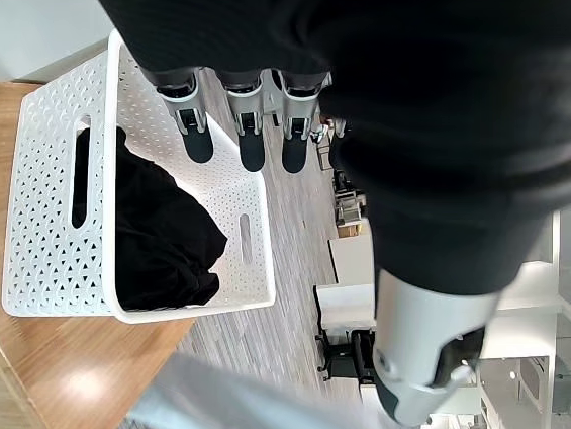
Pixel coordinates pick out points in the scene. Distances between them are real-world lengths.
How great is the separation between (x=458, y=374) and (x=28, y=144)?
1.193 ft

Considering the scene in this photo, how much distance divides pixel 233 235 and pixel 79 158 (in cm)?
28.4

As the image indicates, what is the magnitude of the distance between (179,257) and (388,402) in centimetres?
29.5

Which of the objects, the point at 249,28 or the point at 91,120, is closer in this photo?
the point at 249,28

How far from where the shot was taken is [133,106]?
381 mm

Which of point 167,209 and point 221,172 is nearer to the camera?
point 167,209

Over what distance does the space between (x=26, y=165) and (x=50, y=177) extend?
37mm

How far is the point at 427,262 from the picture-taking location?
71 millimetres

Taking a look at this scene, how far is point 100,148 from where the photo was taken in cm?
24.7

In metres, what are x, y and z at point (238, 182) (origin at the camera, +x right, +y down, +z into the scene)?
(-0.081, -0.054, 0.542)

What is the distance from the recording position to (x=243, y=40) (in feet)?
0.24

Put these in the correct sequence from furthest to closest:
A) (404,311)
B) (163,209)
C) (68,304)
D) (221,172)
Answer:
(221,172)
(163,209)
(68,304)
(404,311)

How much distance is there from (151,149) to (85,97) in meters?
0.18

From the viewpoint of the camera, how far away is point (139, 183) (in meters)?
0.35

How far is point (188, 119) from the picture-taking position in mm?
149

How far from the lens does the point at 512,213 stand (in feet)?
0.19

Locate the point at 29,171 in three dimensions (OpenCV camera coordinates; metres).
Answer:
(-0.226, -0.038, 0.282)

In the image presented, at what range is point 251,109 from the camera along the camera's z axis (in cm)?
15.8

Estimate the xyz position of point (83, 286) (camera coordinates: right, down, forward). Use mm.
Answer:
(-146, 52, 229)

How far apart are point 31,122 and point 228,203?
0.29 metres

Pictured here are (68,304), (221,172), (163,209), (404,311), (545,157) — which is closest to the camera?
(545,157)

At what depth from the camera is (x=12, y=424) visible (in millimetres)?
269
